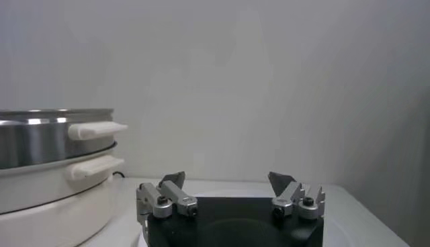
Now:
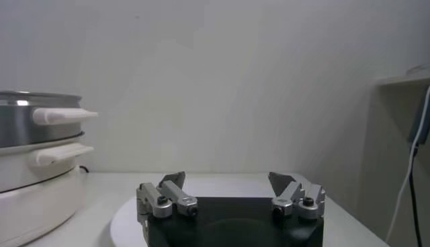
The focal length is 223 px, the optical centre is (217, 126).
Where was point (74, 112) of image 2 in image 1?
[104, 127]
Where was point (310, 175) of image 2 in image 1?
[350, 188]
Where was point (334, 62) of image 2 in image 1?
[380, 62]
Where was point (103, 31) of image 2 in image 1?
[137, 42]
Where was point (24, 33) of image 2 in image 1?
[70, 48]
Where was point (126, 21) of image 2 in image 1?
[158, 31]
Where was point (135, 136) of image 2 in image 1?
[166, 143]
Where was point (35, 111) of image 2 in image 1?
[70, 127]
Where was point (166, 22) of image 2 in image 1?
[196, 29]
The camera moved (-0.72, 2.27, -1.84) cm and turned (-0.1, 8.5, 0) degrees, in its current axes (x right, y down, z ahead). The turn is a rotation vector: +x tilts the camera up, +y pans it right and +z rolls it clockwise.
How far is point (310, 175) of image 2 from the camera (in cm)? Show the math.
In image 1: (350, 188)
Lens distortion: small
With the camera's turn undone = (350, 188) rotated by (0.1, -8.5, 0) degrees = (308, 183)
Parallax in y = 183 - 175 = 8 px, too small to triangulate
Depth by eye ~ 72.6 cm
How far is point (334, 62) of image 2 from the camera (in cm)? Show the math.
In image 1: (380, 62)
Lens distortion: small
With the camera's turn undone = (380, 62) rotated by (0.1, -8.5, 0) degrees = (334, 67)
Parallax in y = 67 - 62 = 5 px, too small to triangulate
Depth by eye ~ 68.8 cm
